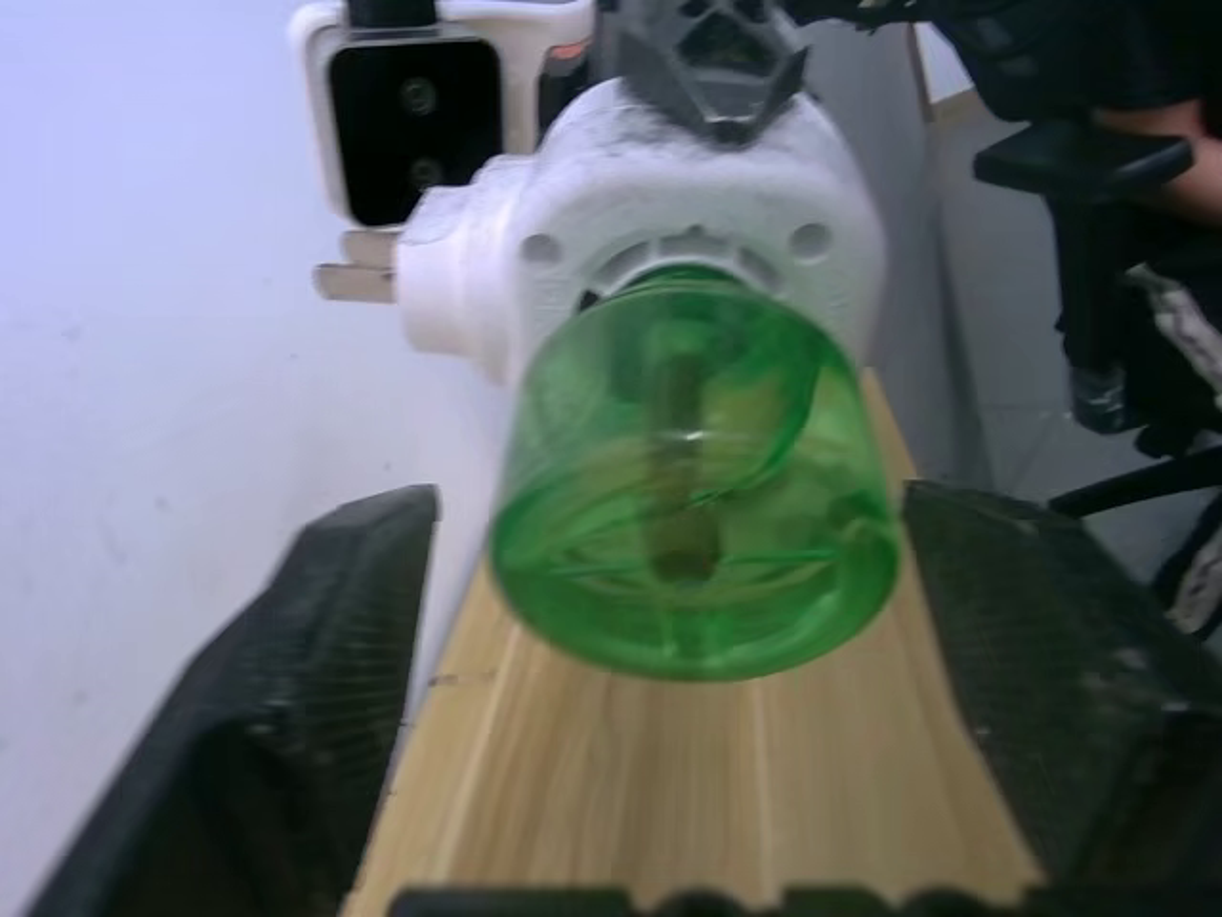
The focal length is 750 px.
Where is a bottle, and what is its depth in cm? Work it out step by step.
Position in the image: (694, 524)
Edges: (668, 676), (748, 289)
Span in pixels = √((748 − 668)² + (676 − 289)²) = 395 px
Actual span ≈ 5.1 cm
Depth = focal length × actual span ÷ span in pixels = 750 × 5.1 ÷ 395 = 9.7 cm
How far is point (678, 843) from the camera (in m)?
0.294
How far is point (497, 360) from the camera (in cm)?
12.0
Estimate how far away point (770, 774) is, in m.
0.303
